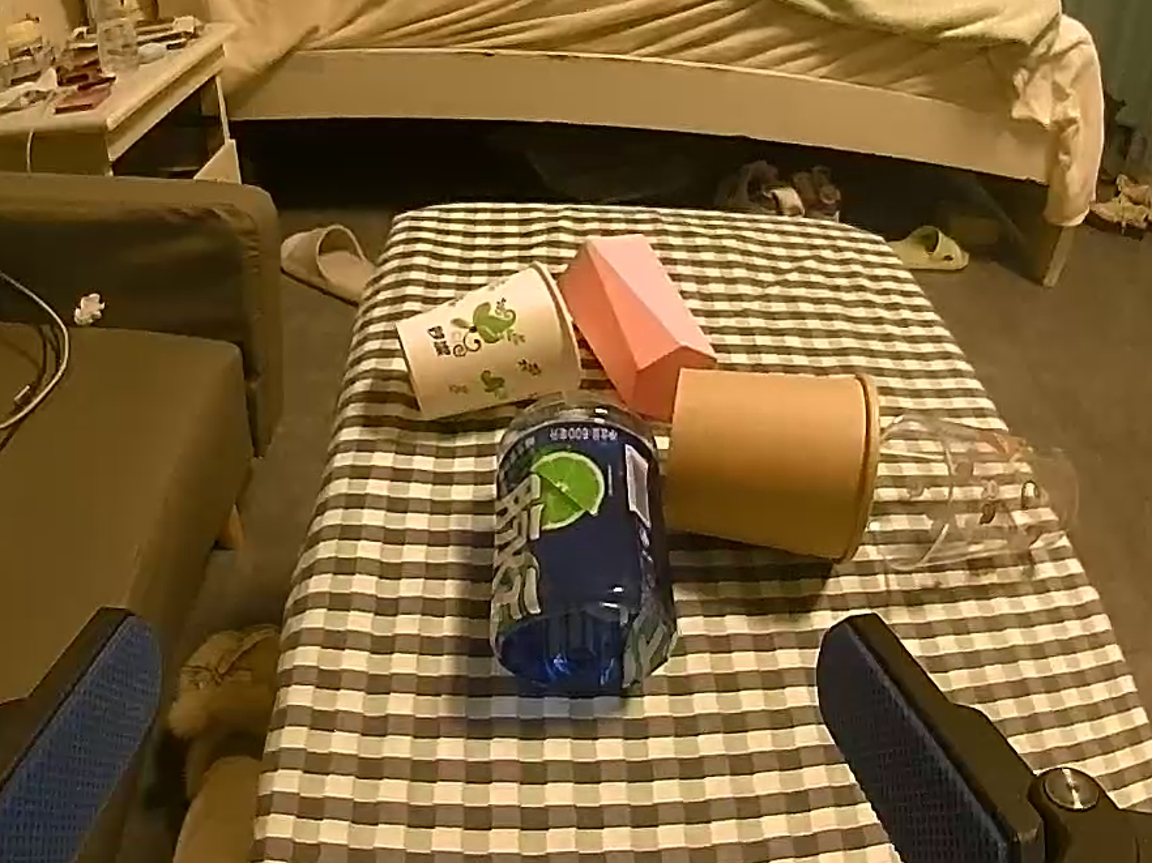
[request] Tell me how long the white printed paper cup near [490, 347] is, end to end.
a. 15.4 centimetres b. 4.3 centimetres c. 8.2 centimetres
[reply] c.
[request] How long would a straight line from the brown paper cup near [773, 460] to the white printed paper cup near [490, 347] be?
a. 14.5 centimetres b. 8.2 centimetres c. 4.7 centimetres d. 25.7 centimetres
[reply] a.
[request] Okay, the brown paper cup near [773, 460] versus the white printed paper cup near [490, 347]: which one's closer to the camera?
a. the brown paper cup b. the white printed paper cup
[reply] a.
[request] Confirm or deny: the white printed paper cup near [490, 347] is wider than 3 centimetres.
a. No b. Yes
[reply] b.
